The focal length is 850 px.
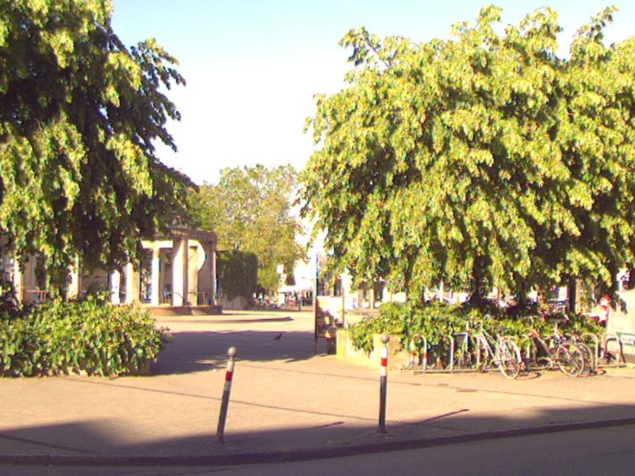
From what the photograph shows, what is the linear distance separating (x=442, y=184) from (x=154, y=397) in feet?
22.6

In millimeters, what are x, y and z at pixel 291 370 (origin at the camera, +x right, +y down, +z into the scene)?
(-466, 2196, 14566)

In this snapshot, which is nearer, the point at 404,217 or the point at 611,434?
the point at 611,434

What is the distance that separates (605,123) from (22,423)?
44.7 feet

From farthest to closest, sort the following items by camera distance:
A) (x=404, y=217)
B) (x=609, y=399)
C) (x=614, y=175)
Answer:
(x=614, y=175) → (x=404, y=217) → (x=609, y=399)

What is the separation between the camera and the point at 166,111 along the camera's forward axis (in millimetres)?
14770

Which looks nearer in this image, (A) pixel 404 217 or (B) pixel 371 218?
(A) pixel 404 217

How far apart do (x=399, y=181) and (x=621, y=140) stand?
15.5 ft

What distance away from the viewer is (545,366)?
16.5 metres

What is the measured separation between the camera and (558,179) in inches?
652

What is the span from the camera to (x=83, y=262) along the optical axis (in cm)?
1381

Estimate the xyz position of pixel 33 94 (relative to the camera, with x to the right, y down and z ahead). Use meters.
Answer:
(-4.50, -2.17, 13.28)

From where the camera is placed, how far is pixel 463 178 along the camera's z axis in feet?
53.9

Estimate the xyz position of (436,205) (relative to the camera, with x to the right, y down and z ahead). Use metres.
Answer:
(2.11, -0.55, 15.45)

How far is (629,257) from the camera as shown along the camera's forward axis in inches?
734

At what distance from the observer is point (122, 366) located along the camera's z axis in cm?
1411

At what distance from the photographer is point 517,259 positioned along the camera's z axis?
52.1ft

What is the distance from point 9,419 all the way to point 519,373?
9029 millimetres

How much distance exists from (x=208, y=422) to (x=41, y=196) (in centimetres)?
539

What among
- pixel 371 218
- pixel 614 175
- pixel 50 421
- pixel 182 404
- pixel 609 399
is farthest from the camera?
pixel 614 175

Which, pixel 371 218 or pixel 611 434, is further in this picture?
pixel 371 218

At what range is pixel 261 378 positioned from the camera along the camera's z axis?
13.4m

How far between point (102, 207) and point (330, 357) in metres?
5.81
